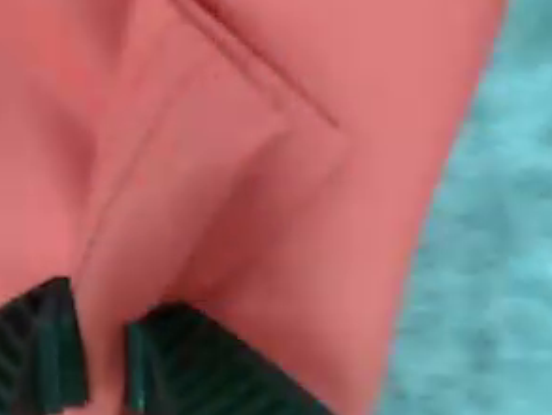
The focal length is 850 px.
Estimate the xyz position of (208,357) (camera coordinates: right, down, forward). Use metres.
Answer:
(-0.009, 0.020, 0.116)

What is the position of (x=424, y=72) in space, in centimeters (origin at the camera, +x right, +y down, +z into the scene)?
(1.9, -1.8, 11.5)

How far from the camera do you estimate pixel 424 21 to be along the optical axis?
0.112m

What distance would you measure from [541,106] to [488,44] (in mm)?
38

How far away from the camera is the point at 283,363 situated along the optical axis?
5.17 inches

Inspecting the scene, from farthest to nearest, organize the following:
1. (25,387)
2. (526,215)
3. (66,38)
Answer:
(526,215), (66,38), (25,387)

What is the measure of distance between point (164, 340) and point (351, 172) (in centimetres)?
3.5

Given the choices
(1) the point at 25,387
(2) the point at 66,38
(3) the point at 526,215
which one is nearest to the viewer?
(1) the point at 25,387

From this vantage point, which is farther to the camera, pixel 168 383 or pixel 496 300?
pixel 496 300

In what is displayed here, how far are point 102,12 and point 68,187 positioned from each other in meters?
0.029

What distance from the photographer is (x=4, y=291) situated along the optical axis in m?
0.141

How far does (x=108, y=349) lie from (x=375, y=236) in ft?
0.142

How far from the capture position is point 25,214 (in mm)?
139

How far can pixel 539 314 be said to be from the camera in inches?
6.22

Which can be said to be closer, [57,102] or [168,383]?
[168,383]

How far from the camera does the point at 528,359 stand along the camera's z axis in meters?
0.160

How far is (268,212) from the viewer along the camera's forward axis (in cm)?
12.2

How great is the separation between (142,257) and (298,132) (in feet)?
0.096

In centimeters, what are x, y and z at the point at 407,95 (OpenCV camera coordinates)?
(1.7, -1.5, 11.6)

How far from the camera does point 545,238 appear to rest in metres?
0.156

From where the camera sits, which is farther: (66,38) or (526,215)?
(526,215)

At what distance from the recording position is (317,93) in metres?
0.114
